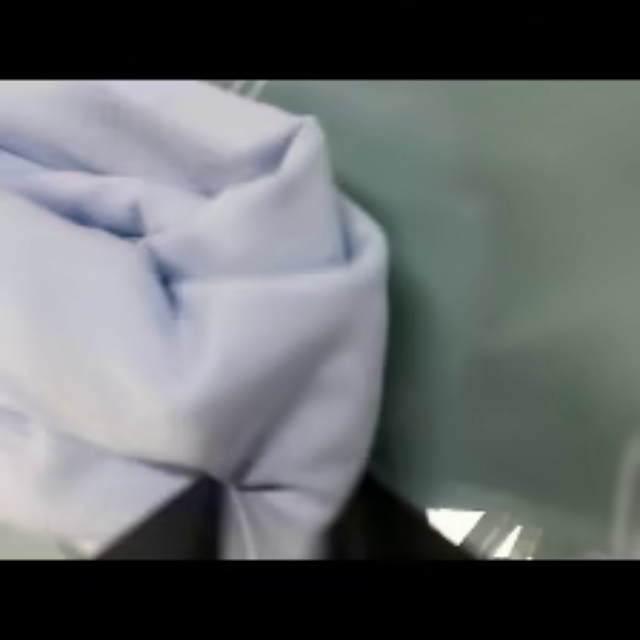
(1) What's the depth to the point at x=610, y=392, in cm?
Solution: The point at x=610, y=392 sits about 11.0 centimetres away.
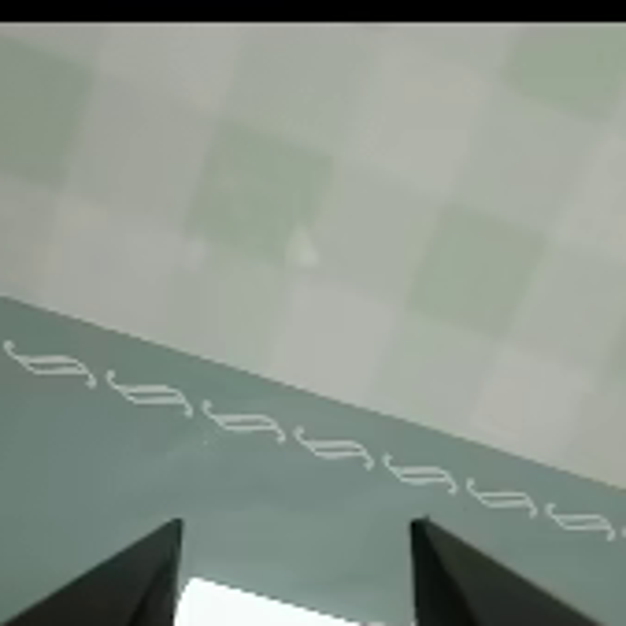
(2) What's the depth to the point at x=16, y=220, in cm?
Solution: The point at x=16, y=220 sits about 28.1 centimetres away.
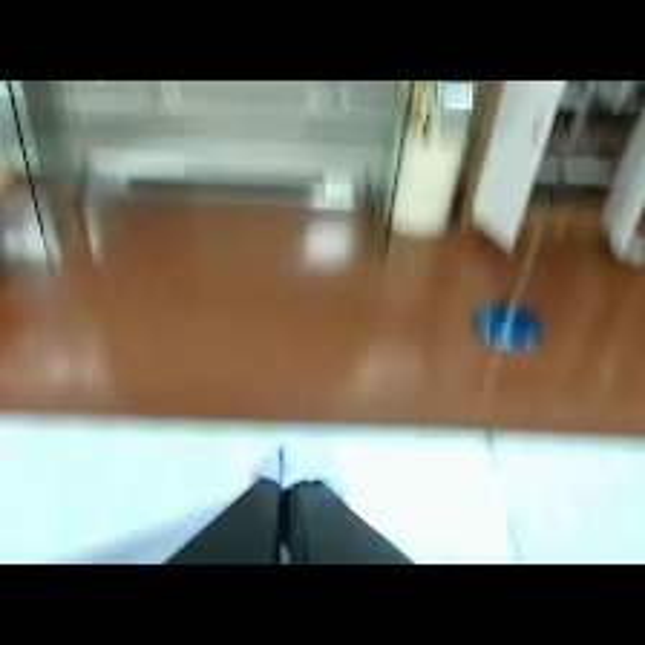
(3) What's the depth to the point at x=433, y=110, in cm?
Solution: The point at x=433, y=110 sits about 88.7 centimetres away.
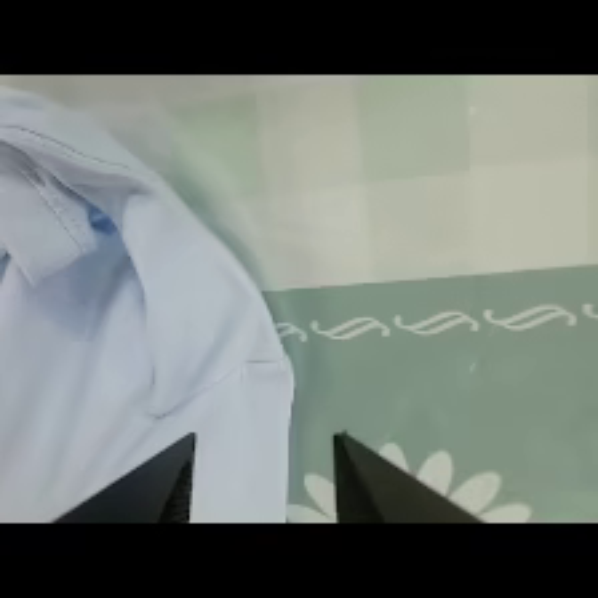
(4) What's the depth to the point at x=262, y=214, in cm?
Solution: The point at x=262, y=214 sits about 25.8 centimetres away.
